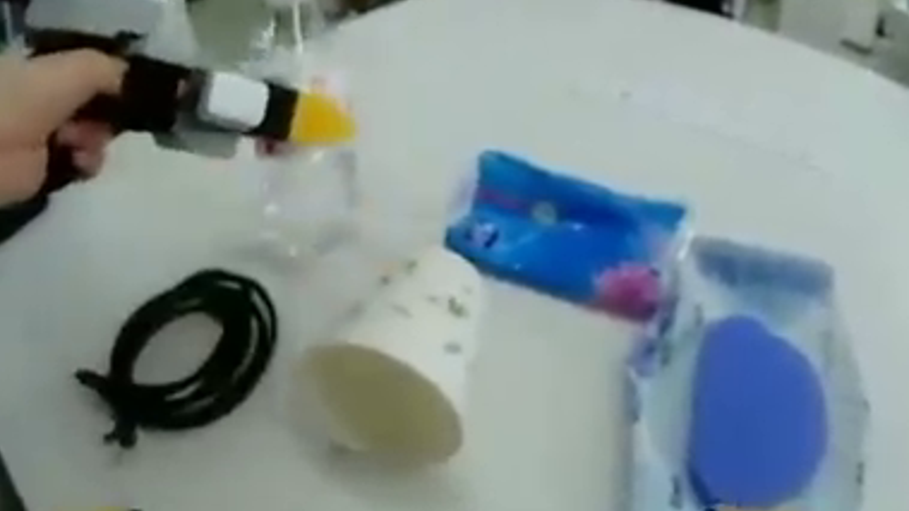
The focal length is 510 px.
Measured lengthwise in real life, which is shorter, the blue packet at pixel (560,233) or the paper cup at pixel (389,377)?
The paper cup
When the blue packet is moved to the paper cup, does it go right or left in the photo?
Left
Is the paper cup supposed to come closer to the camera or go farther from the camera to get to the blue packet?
Farther
